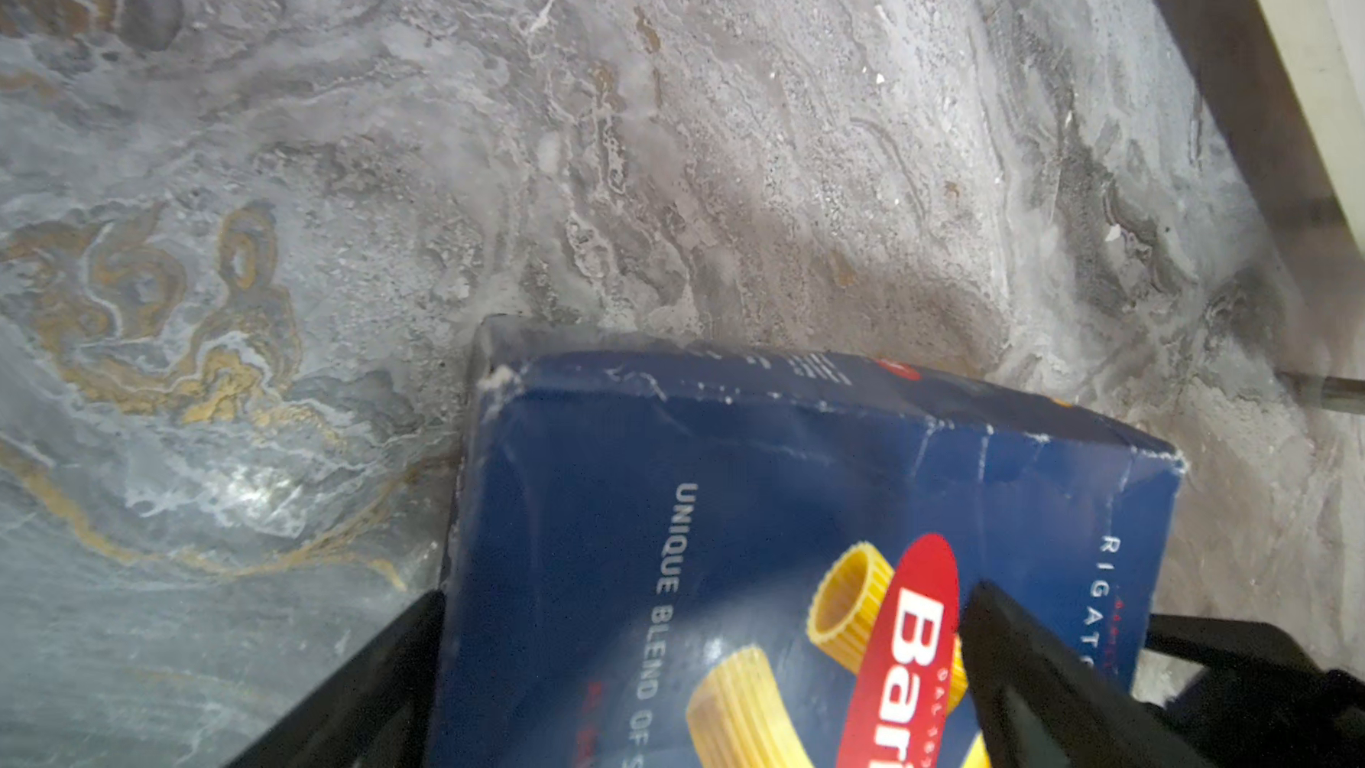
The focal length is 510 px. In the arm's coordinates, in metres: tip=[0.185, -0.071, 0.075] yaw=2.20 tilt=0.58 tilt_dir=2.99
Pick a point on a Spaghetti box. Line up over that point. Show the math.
Spaghetti box: pixel (731, 527)
Where the gripper would land: (703, 622)
Gap right in the image ≈ 0.004 m
Gap up in the image ≈ 0.017 m
Image right, in the arm's axes = (cos(yaw), sin(yaw)) = (cos(2.20), sin(2.20)) = (-0.589, 0.808)
Image up, in the arm's axes = (-sin(yaw), cos(yaw)) = (-0.808, -0.589)
Move = gap right · image right + gap up · image up = 0.004 · (-0.589, 0.808) + 0.017 · (-0.808, -0.589) = (-0.016, -0.007) m
Target = tip + move = (0.185, -0.071) + (-0.016, -0.007) = (0.169, -0.078) m
Length of the move = √((-0.016)² + (-0.007)²) = 0.017 m
Lined up to begin with (within 0.02 m)? 0.017 < 0.02, so yes
